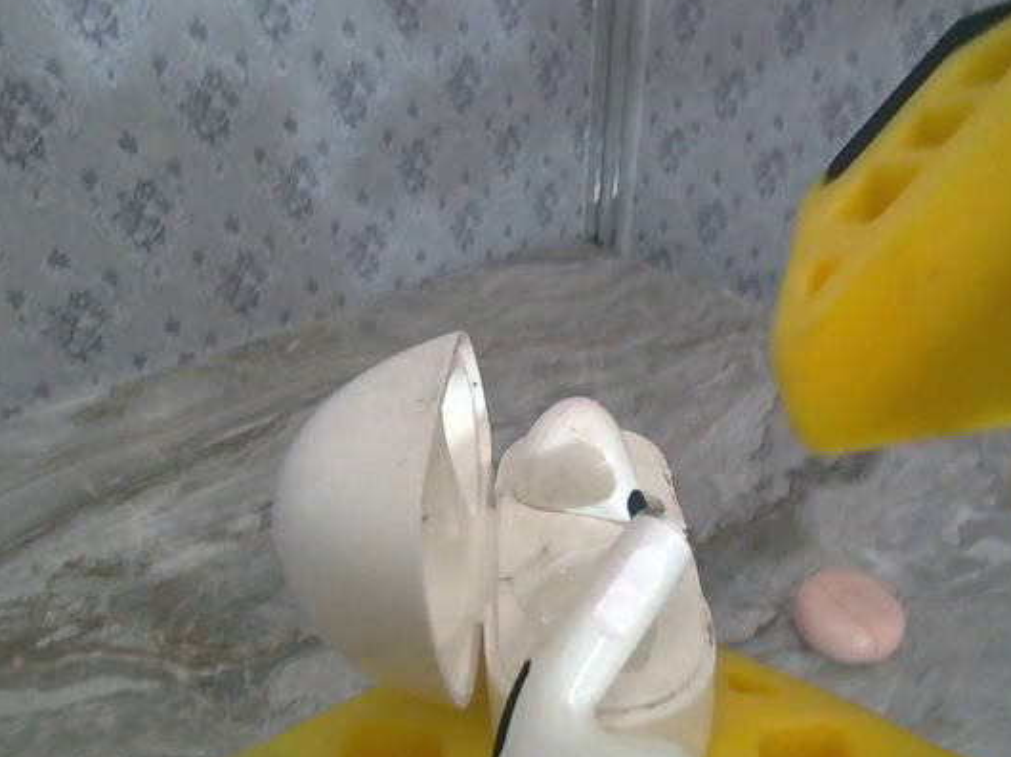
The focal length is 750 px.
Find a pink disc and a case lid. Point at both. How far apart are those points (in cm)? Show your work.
Pink disc: pixel (849, 618), depth ~ 33.4 cm
Case lid: pixel (381, 499), depth ~ 5.8 cm
Gap in the image plane ~ 15.9 cm
Depth gap = 33.4 - 5.8 = 27.6 cm
Straight-line distance = sqrt(gap in the image plane**2 + depth gap**2) = sqrt(15.9**2 + 27.6**2) = 31.9 cm
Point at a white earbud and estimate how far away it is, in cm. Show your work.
Position in the image: (572, 469)
Edges: (519, 446), (632, 465)
Size in the image = sqrt((632 - 519)**2 + (465 - 446)**2) = 115 px
Real size ~ 1.2 cm
Depth = focal length * real size / size in the image = 750 * 1.2 / 115 = 7.8 cm
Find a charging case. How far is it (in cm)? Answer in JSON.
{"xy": [425, 574], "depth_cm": 5.4}
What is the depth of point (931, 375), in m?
0.092
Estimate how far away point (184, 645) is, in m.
0.322
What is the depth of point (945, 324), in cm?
9.0
